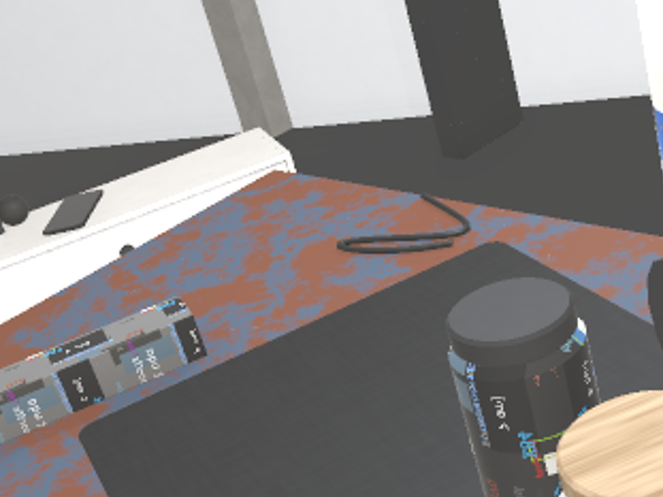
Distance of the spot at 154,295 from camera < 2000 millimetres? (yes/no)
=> Yes
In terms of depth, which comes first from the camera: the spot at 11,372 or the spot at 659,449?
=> The spot at 659,449
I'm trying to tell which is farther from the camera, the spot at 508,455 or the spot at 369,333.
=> The spot at 369,333
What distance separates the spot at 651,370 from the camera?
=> 780 millimetres
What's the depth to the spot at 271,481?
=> 786 millimetres
